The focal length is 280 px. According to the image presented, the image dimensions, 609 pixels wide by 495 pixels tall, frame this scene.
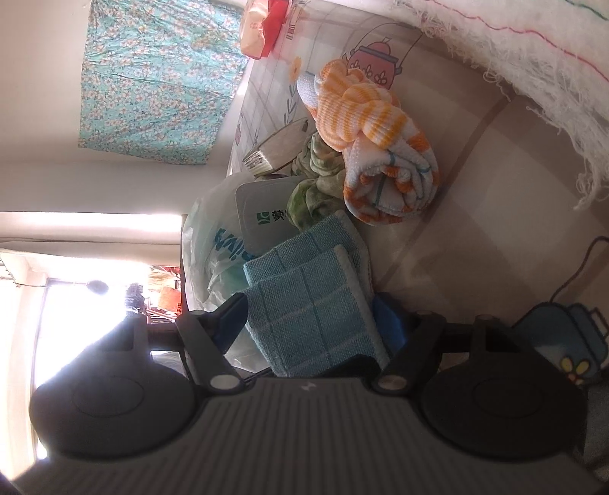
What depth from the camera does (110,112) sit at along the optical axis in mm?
1681

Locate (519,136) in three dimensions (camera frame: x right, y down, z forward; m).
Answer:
(0.084, -0.039, 0.085)

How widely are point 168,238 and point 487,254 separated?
7.570 feet

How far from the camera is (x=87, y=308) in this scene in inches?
95.53

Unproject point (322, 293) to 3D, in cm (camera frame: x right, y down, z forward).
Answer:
(0.7, 2.8, 13.0)

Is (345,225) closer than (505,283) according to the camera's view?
No

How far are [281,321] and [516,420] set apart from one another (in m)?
0.108

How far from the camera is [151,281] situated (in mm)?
2850

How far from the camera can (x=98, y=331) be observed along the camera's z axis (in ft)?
7.718

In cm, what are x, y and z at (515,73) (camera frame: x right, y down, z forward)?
(7.2, -5.5, 6.6)

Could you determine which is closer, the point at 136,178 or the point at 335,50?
the point at 335,50

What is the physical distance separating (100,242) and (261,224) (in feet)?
7.744

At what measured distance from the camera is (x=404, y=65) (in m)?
0.138

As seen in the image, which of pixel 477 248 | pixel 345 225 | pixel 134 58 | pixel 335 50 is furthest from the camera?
pixel 134 58

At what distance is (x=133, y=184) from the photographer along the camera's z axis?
1.961 m

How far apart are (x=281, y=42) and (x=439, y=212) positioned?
13.93 inches

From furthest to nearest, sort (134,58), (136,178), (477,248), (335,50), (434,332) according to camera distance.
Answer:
(136,178) → (134,58) → (335,50) → (477,248) → (434,332)

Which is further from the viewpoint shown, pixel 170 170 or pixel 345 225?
pixel 170 170

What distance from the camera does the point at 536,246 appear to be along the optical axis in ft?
0.262

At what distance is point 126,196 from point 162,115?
0.692m

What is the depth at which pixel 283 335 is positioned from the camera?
0.417ft

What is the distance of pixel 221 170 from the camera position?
7.808 feet

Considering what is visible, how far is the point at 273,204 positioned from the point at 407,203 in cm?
12.3
